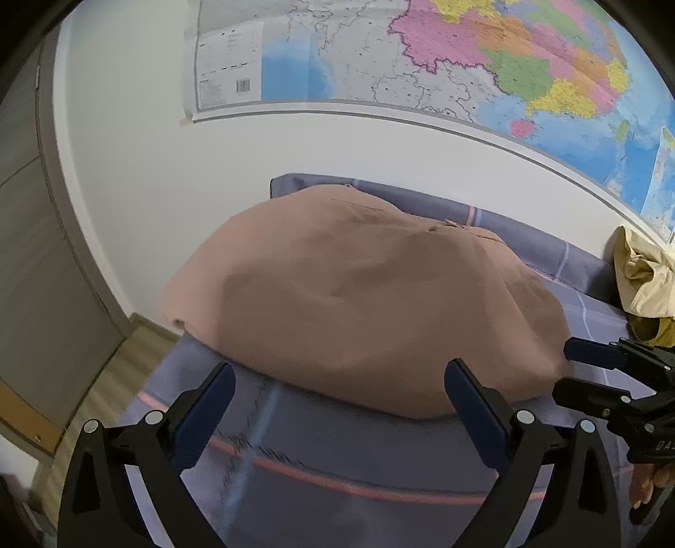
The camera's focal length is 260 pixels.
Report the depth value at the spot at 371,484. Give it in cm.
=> About 11.3 cm
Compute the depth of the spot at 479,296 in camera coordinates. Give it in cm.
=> About 16.3 cm
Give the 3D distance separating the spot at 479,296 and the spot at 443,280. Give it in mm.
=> About 29 mm
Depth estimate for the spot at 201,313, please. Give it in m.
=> About 0.173 m
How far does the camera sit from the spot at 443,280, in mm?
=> About 169 mm
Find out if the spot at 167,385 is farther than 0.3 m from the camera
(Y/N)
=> N
